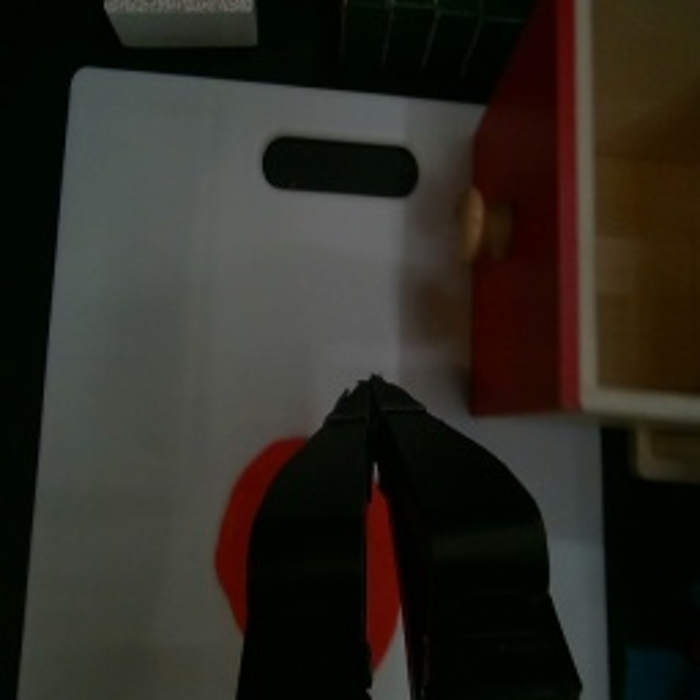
[request] Find a white sheet and give the pixel.
[reply] (x=165, y=329)
[request] Straight-line distance, pixel (x=214, y=50) to pixel (x=66, y=310)? Roughly is fine.
[reply] Roughly 13 cm
[request] From this vantage point, how far off is pixel (x=192, y=474)? Roughly is fine.
[reply] Roughly 20 cm
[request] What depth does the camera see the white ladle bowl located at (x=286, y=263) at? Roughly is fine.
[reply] Can't see any white ladle bowl
